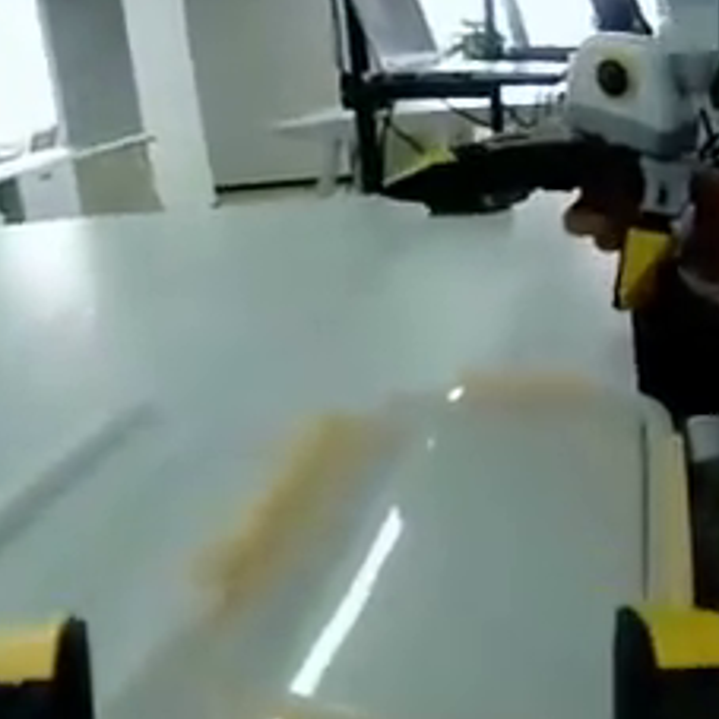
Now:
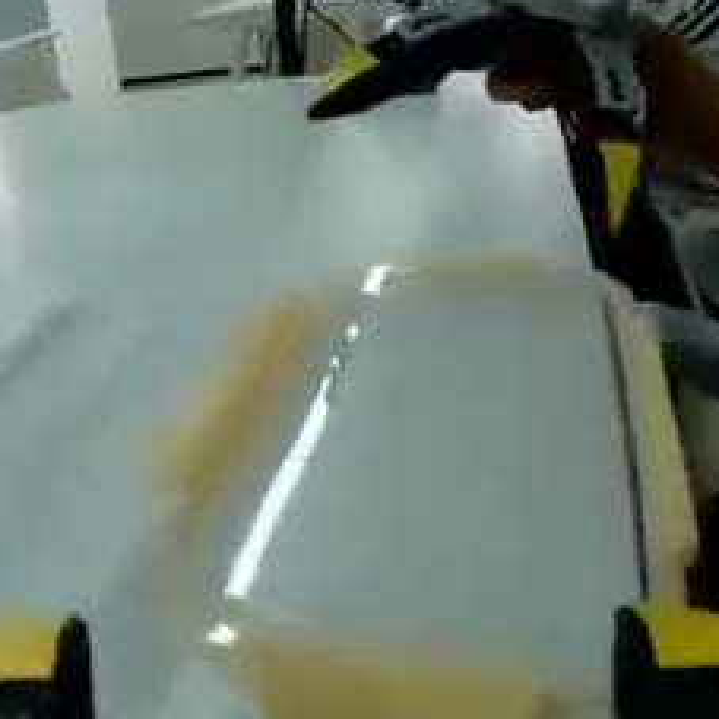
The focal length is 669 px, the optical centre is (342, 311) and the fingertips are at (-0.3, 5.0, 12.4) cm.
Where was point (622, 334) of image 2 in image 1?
[653, 454]
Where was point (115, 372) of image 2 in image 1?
[180, 475]
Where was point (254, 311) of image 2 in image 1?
[308, 425]
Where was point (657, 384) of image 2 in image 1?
[678, 503]
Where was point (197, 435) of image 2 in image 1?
[243, 537]
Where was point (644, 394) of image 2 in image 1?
[663, 513]
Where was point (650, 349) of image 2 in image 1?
[677, 470]
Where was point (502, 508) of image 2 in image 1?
[520, 617]
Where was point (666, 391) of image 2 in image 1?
[689, 508]
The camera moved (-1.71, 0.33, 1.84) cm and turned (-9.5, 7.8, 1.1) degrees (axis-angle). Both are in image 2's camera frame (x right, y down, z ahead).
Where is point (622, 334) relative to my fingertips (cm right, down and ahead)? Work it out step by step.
Same point in image 1: (653, 454)
Lens distortion: too large to triangulate
Depth: about 25.1 cm
Right of the camera: about 11.2 cm
Down from the camera: about 0.9 cm
Offset = (right, down, depth) - fingertips = (11.2, 0.9, 25.1) - (-0.3, 5.0, 12.4) = (11.5, -4.1, 12.7) cm
Between the fingers? no
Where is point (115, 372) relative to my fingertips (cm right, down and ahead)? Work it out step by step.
Same point in image 1: (180, 475)
Lens distortion: too large to triangulate
Depth: about 27.3 cm
Right of the camera: about -9.7 cm
Down from the camera: about 2.6 cm
Offset = (right, down, depth) - fingertips = (-9.7, 2.6, 27.3) - (-0.3, 5.0, 12.4) = (-9.4, -2.4, 14.9) cm
Between the fingers? no
